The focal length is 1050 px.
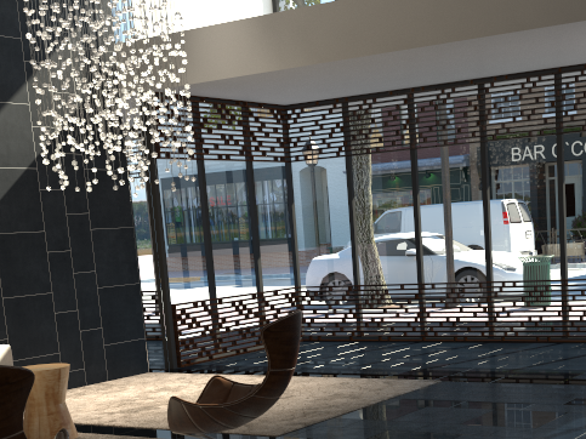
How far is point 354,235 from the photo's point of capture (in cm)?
1238

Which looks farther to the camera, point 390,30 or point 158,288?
point 158,288

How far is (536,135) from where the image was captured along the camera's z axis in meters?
10.9

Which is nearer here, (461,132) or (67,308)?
(67,308)

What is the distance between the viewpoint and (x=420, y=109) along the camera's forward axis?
11.8m

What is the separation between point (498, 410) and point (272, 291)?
214 inches

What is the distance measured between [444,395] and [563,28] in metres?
3.09

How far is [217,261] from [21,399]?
762 cm

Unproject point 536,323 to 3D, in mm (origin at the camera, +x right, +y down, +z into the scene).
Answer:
(2597, 1085, 10998)

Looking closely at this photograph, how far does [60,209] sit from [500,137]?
4.56 m

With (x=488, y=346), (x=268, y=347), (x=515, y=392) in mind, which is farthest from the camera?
(x=488, y=346)

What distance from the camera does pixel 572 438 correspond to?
612 centimetres

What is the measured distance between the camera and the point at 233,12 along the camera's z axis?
40.6 ft

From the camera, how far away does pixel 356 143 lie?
12.4 meters

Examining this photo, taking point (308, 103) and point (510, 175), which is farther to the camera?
point (308, 103)

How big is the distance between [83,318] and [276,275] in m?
3.03

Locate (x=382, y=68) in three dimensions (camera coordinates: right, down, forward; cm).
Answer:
(86, -140, 1030)

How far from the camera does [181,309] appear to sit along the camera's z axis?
11126 mm

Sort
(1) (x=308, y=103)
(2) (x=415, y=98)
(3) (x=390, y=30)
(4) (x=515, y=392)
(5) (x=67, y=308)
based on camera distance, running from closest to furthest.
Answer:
(4) (x=515, y=392), (3) (x=390, y=30), (5) (x=67, y=308), (2) (x=415, y=98), (1) (x=308, y=103)

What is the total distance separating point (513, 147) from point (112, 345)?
4620mm

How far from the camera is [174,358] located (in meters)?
11.1

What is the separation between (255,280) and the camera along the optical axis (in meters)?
12.3

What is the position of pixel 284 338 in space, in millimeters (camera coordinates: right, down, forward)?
(-47, 636, 5597)
